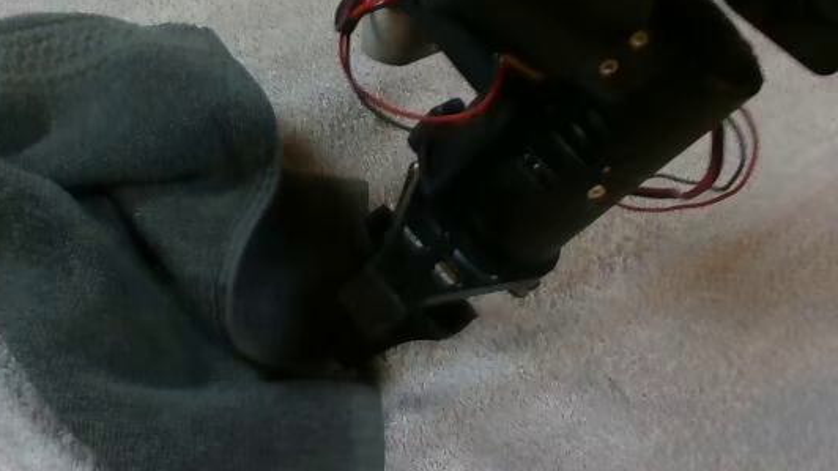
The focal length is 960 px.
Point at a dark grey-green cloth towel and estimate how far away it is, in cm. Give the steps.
Pixel: (125, 222)
Endpoints: (23, 367), (304, 175)
Apparent span = sqrt((304 - 23)**2 + (367 - 175)**2) = 340 px
Real span ~ 14.2 cm
Depth = focal length * real span / apparent span = 960 * 14.2 / 340 = 40.1 cm
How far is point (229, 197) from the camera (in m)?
0.370
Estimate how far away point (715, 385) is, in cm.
43.5
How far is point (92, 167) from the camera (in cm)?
36.0
